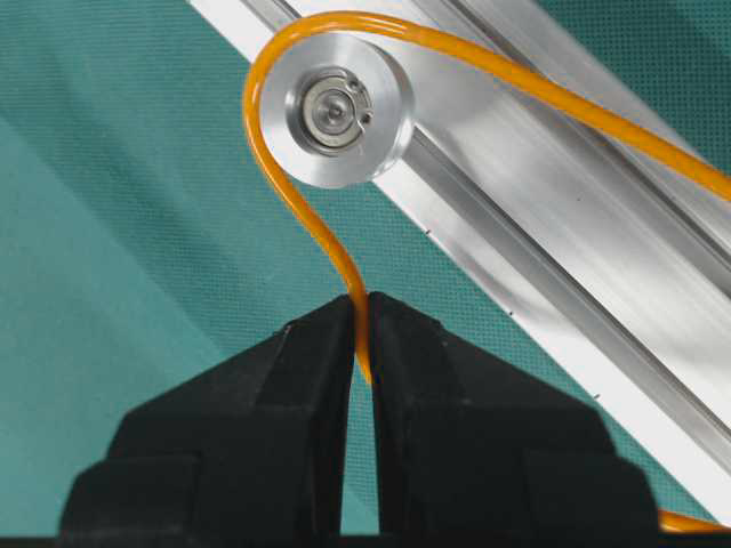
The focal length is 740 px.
Prompt: Looking at this photo, what's the depth of the rubber at pixel column 299, row 206? Answer in mm.
Response: 159

Prompt: Ranking point column 98, row 314 and point column 481, row 340 by distance from the camera, which comes out farther?
Response: point column 98, row 314

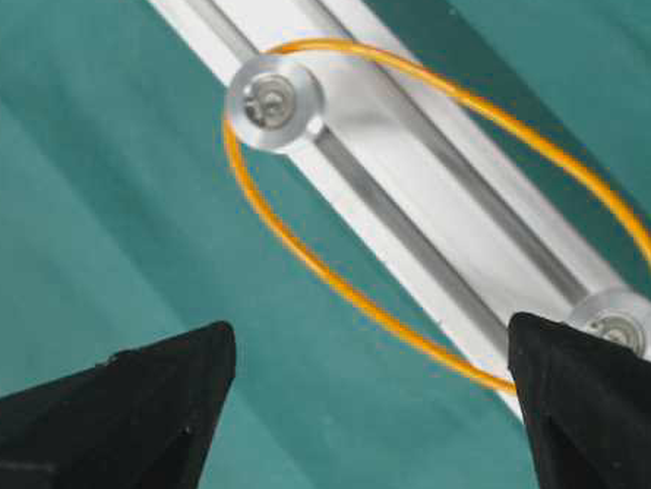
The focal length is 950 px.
Prompt: Looking at this photo, what's the depth of point column 148, row 270? Answer in mm.
Response: 408

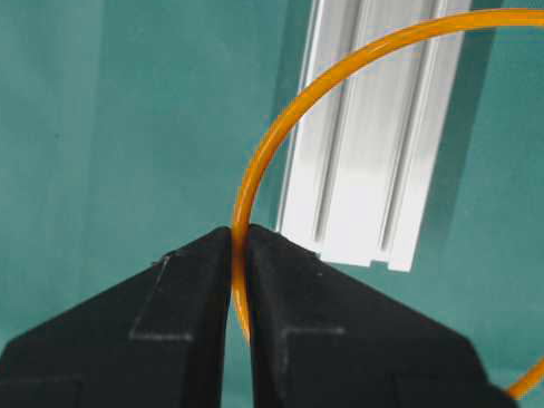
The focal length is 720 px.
Prompt: Looking at this photo, what's the depth of point column 319, row 182? Answer in mm.
Response: 324

